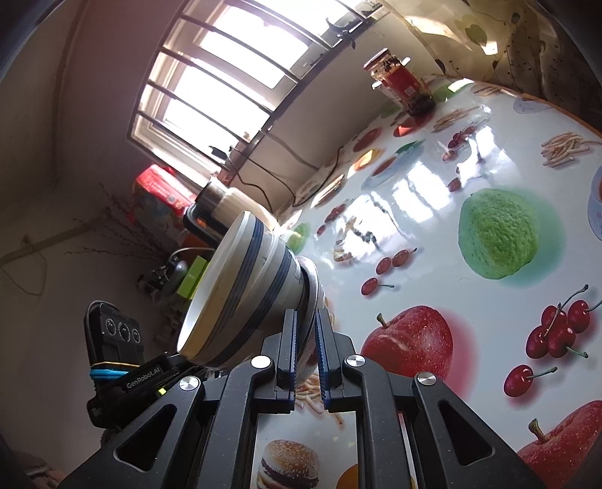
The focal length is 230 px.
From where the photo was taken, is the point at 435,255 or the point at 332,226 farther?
the point at 332,226

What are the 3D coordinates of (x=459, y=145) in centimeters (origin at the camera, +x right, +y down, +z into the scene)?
(18.9, -13.1, 20.4)

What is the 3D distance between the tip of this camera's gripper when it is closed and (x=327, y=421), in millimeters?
111

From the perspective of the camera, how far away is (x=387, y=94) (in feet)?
1.229

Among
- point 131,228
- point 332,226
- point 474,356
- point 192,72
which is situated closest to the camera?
point 474,356

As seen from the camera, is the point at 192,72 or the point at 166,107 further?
the point at 166,107

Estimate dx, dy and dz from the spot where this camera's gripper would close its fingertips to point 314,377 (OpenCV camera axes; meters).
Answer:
(0.012, 0.084, 0.079)

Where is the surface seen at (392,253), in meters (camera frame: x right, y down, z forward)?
(0.092, -0.002, 0.221)

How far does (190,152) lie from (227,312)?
99.5 centimetres

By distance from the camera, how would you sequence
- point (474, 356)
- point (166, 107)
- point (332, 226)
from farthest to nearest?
point (166, 107) → point (332, 226) → point (474, 356)

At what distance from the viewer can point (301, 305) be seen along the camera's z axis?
0.136 meters

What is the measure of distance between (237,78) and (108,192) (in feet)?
2.999

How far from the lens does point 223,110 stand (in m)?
0.635

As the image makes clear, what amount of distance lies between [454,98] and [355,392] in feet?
1.417

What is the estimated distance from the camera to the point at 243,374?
0.071m

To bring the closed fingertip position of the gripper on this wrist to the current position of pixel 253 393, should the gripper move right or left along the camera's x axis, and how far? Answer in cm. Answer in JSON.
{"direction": "left", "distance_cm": 1.7}

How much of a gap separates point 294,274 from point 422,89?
0.403 metres

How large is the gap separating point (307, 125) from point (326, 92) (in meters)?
0.123

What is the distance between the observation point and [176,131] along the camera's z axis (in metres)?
0.696

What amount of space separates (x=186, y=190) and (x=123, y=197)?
0.459 m

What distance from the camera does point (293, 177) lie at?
29.56 inches

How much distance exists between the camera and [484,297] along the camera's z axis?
0.116m

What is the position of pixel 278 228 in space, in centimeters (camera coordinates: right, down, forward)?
(-6.1, -7.3, 62.2)

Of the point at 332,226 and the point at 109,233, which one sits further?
the point at 109,233

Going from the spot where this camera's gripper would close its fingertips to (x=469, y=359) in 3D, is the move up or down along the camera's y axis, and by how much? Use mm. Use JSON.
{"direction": "down", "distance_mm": 27}

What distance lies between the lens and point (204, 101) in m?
0.618

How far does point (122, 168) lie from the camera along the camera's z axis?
0.784 m
